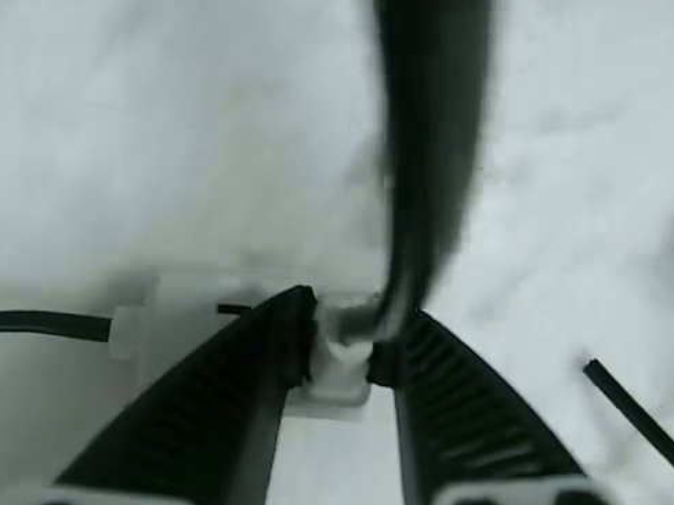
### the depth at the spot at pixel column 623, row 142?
16.3 centimeters

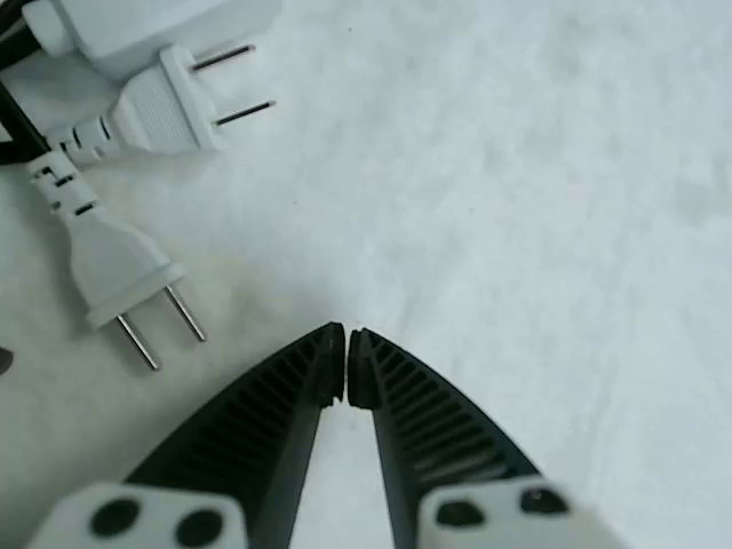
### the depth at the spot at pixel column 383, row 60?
14.0 centimeters

